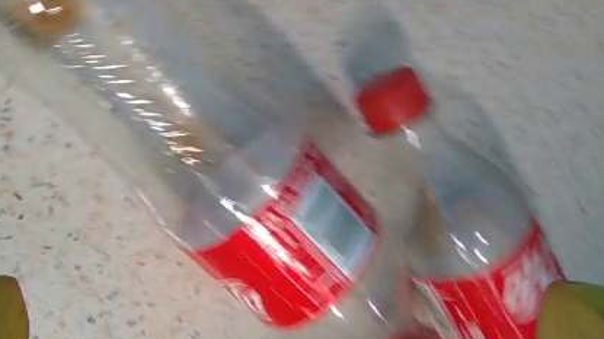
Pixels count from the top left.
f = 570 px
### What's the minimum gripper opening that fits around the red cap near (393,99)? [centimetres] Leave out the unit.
2.7

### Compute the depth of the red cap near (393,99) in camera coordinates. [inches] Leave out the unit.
9.1

